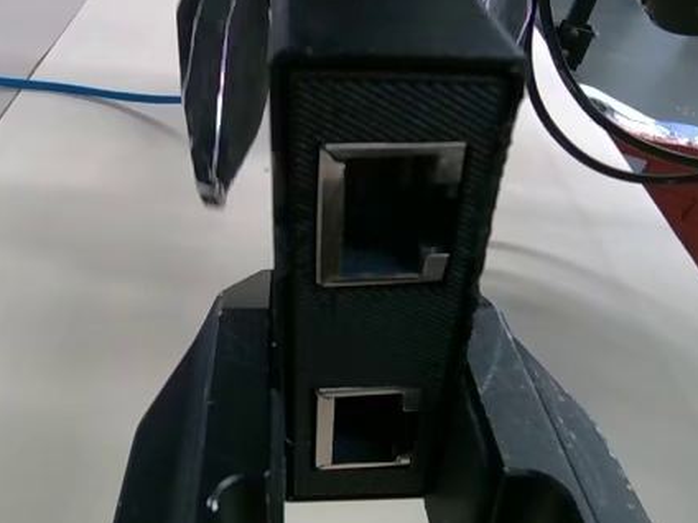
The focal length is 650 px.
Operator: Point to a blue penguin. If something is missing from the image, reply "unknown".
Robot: unknown
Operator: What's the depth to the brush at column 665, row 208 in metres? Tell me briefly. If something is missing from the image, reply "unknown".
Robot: unknown
Operator: From the spot at pixel column 244, row 326, how far is the box at column 394, row 127 in metres? Tell me briefly. If something is missing from the image, reply "unknown".
Robot: I get 0.031 m.
